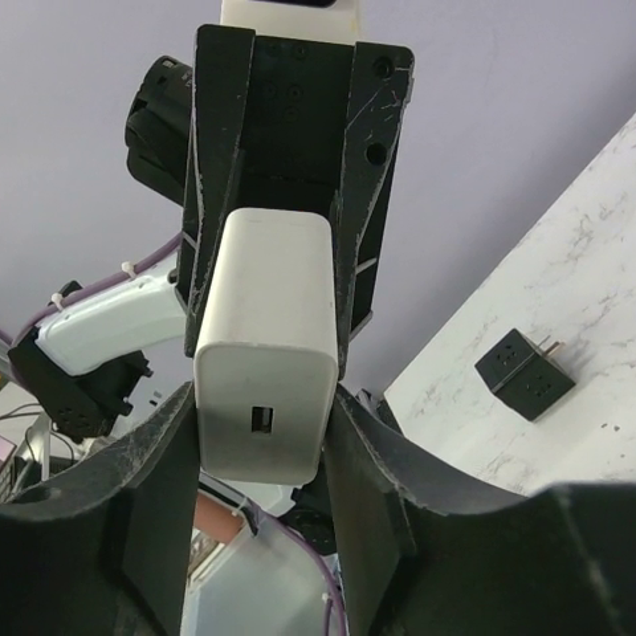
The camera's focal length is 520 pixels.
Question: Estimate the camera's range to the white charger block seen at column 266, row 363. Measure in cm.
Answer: 11.1

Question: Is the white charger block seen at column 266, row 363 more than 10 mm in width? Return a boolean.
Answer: true

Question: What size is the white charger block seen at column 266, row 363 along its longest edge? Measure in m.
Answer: 0.073

